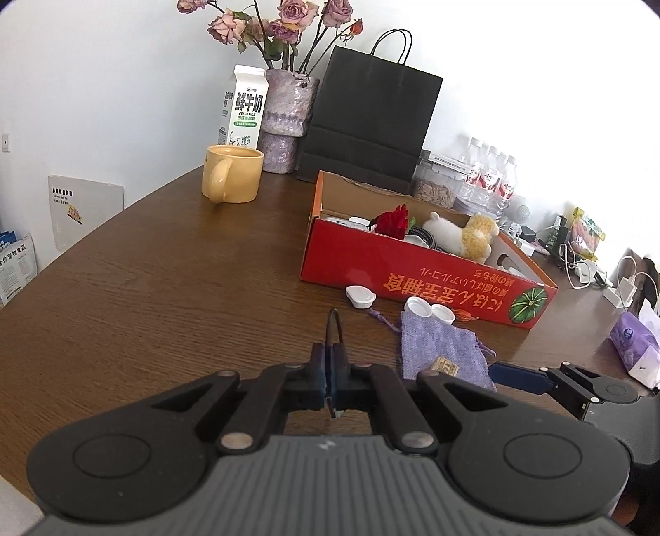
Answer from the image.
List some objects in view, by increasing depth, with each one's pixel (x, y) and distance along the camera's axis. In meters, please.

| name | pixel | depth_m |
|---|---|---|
| purple drawstring pouch | [425, 342] | 0.271 |
| red cardboard box | [510, 289] | 0.317 |
| red rose | [394, 224] | 0.357 |
| red rose | [357, 27] | 0.419 |
| yellow mug | [231, 174] | 0.426 |
| plush toy | [472, 242] | 0.444 |
| milk carton | [244, 99] | 0.532 |
| flower vase | [291, 96] | 0.574 |
| black paper bag | [371, 116] | 0.603 |
| clear plastic container | [430, 185] | 0.663 |
| plastic water bottle | [489, 176] | 0.709 |
| plastic water bottle | [470, 156] | 0.710 |
| plastic water bottle | [506, 184] | 0.714 |

